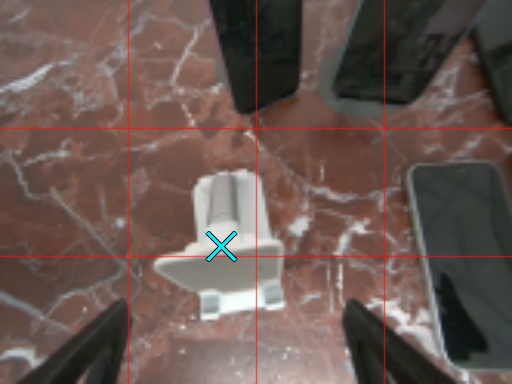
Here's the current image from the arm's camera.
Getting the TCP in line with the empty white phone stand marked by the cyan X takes one centimetre left and two centimetres up.
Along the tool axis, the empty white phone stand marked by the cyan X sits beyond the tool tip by two centimetres.
